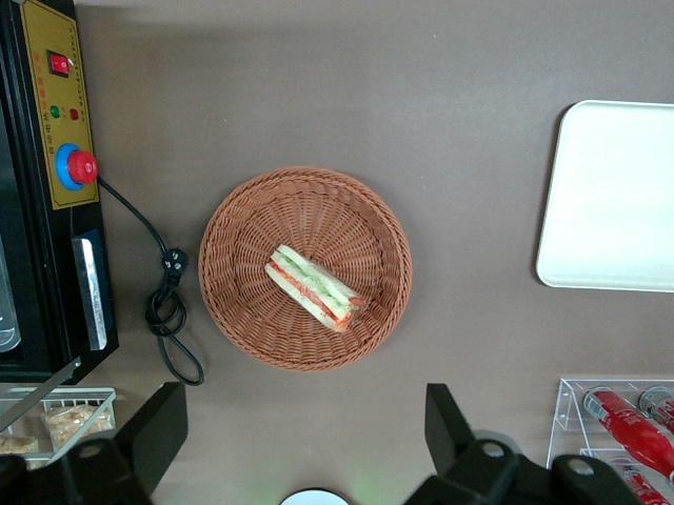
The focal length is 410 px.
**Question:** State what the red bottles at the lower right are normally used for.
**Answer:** holding drinks

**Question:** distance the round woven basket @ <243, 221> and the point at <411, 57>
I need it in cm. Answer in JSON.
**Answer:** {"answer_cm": 31.8}

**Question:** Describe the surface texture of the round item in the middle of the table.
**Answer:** woven wicker

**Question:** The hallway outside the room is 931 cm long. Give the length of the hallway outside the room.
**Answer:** The hallway outside the room is 931 cm long.

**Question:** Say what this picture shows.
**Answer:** A wrapped sandwich sits in a round wicker basket on a grey surface, surrounded by a black machine with a gold control panel, a white tray, a white basket of packaged food and a clear bin of red bottles, with dark gripper fingers at the bottom edge.

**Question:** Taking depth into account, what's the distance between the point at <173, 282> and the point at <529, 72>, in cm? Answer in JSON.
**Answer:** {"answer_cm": 58.1}

